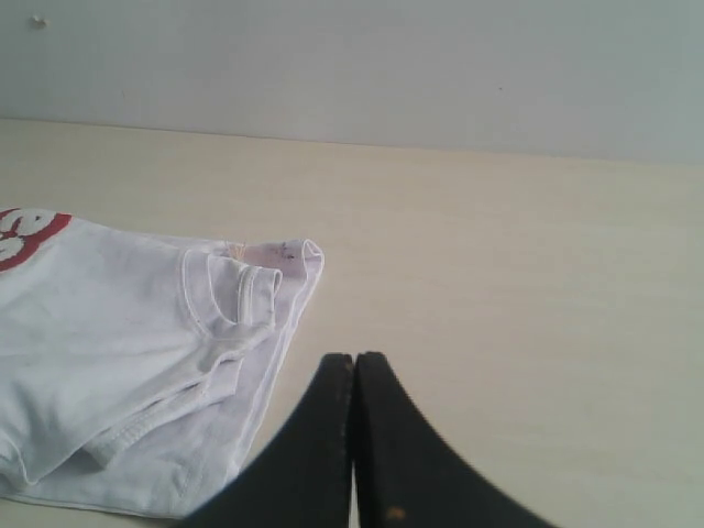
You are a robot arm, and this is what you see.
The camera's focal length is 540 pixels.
How much larger is the depth of the surface at <514, 413> than that of the surface at <295, 505>? Roughly is fine. Answer: 28 centimetres.
Estimate depth: the surface at <581, 208>. Roughly is fine. Answer: 56 centimetres.
Which is closer to the camera if you compare the surface at <169, 425> and the surface at <334, 22>? Answer: The surface at <169, 425>.
How far does the surface at <51, 276> lie from the point of view of this shot? Roughly is fine. Answer: 40 centimetres.
From where this photo was taken, how far away is the surface at <135, 399>? Roughly is fine. Answer: 31 centimetres.
